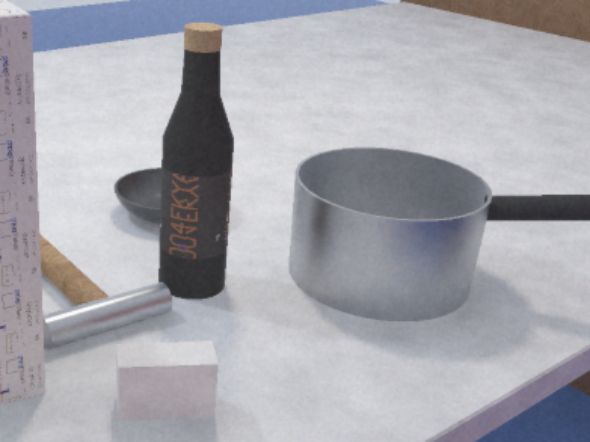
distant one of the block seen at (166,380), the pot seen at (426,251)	the pot
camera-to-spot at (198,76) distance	67.4 centimeters
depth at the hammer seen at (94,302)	67.1 centimeters
